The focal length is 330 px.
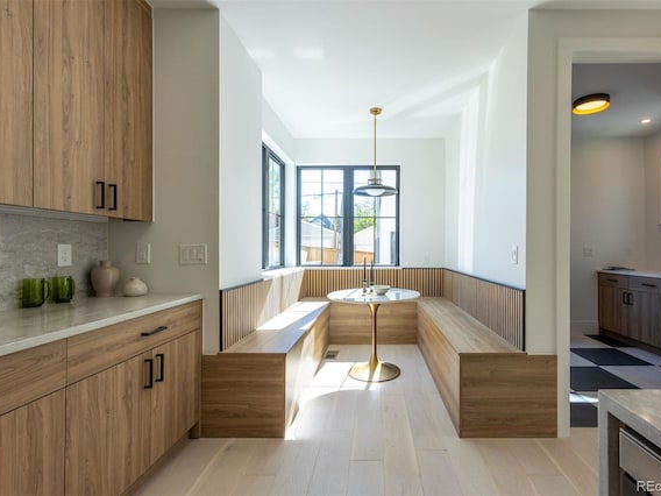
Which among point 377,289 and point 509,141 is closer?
point 509,141

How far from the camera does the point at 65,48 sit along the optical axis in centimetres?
153

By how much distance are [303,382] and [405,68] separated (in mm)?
2665

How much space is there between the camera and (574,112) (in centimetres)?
330

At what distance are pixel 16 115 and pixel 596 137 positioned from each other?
5.91 metres

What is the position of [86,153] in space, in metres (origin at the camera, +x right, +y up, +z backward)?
(-1.20, 0.47, -1.66)

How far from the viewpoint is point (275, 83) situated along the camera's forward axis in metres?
3.00

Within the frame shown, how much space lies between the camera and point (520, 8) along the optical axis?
1.99 meters

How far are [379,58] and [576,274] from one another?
160 inches

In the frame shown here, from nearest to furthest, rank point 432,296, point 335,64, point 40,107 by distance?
point 40,107 → point 335,64 → point 432,296

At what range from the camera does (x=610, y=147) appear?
4.43 metres

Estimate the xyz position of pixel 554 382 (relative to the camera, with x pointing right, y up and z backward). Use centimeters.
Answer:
(139, -83, -199)

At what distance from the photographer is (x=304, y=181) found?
15.3 feet

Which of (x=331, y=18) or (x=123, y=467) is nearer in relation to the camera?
(x=123, y=467)

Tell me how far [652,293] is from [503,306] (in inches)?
105

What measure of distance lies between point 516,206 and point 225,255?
1984 millimetres

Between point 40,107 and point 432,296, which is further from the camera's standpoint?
point 432,296

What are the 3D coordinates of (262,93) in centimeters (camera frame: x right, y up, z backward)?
(-63, 143, -308)

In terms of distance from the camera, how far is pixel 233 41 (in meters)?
2.30

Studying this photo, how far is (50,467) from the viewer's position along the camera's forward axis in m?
1.13

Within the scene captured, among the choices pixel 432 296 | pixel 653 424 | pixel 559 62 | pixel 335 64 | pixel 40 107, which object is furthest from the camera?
pixel 432 296

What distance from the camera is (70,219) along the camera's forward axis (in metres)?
1.92

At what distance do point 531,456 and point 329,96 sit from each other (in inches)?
127
